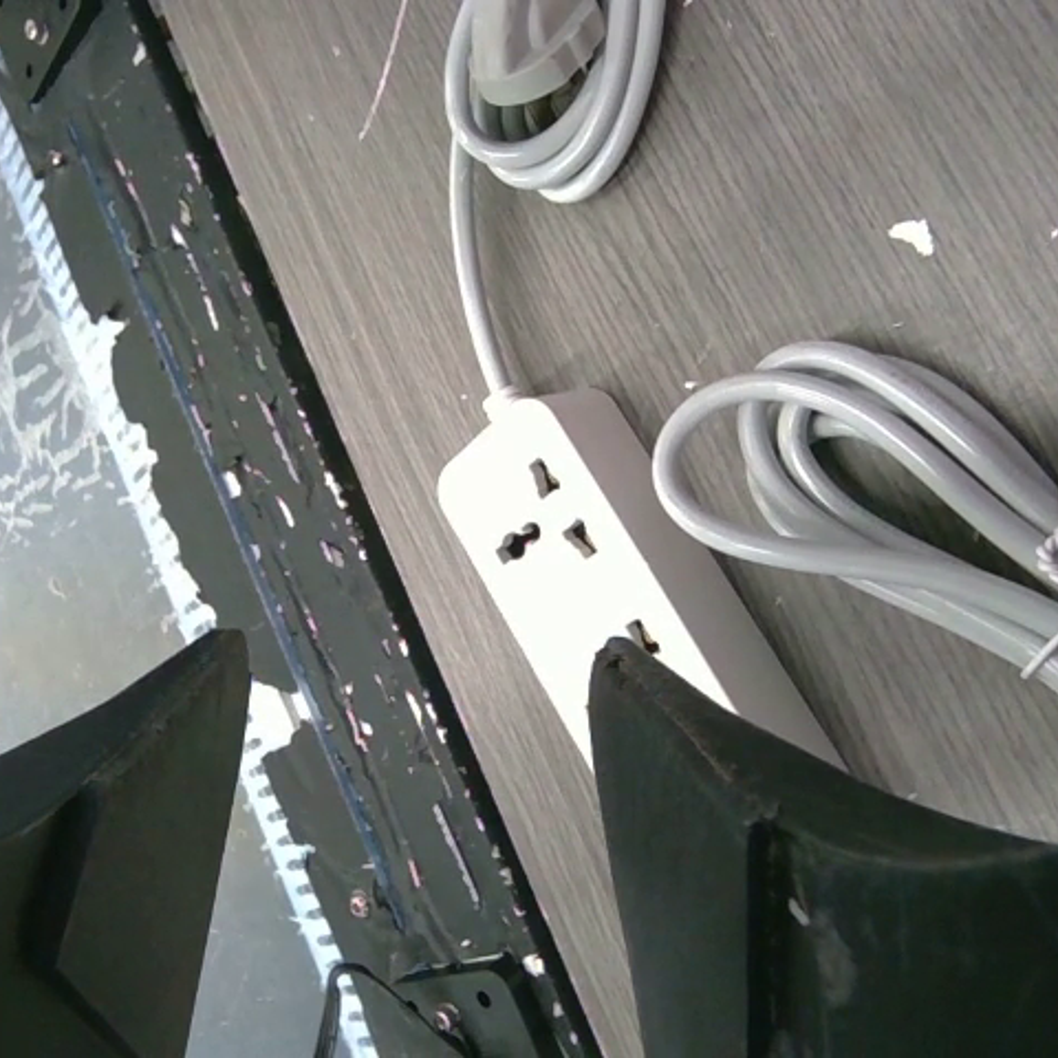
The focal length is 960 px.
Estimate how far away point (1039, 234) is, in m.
0.195
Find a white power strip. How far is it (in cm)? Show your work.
Pixel: (596, 571)
Endpoints: (536, 672), (715, 559)
Apparent span = √((715 − 536)² + (672 − 559)²) = 212 px
Real span ≈ 5.7 cm
Depth = focal length × real span ÷ apparent span = 960 × 5.7 ÷ 212 = 25.8 cm
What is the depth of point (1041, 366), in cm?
19.9
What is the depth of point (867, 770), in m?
0.238
